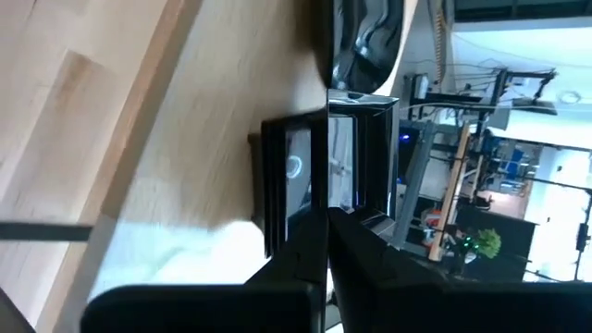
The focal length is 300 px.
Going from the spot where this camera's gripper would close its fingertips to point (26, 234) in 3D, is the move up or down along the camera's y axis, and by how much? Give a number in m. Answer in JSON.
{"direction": "down", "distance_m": 0.025}

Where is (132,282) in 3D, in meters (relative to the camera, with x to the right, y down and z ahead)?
(-0.053, 0.036, 0.093)

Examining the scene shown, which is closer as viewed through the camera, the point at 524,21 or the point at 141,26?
the point at 141,26

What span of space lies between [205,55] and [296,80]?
5.2 centimetres

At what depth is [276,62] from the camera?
127 millimetres

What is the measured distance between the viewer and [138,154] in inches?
3.55

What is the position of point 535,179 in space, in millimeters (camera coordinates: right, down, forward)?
(2506, 144, 3164)

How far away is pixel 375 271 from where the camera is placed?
0.201ft

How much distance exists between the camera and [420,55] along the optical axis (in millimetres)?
3445

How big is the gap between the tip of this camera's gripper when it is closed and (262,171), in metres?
0.041

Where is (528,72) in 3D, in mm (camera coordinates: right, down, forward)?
(2173, -896, 2821)

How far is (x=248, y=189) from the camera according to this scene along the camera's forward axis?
0.130m

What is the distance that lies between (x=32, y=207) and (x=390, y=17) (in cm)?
24.2

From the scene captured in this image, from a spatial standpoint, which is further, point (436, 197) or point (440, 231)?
point (436, 197)

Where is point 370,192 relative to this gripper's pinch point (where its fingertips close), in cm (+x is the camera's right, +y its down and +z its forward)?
(2.4, -0.5, 4.1)

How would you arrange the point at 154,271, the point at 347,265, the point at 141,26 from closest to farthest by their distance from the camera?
the point at 347,265
the point at 154,271
the point at 141,26

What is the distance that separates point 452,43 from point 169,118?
15.635 ft

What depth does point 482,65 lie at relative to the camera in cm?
386.5

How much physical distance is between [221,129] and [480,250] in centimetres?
279.0

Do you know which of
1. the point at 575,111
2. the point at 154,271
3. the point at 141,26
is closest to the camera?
the point at 154,271

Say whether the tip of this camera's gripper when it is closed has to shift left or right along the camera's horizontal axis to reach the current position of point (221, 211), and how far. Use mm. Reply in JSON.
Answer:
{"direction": "left", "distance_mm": 42}

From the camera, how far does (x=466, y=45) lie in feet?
12.923

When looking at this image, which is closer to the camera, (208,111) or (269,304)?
(269,304)

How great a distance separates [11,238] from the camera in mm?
182

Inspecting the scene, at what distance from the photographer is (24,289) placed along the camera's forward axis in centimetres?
19.2

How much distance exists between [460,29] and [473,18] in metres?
0.183

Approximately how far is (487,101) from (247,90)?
3658 mm
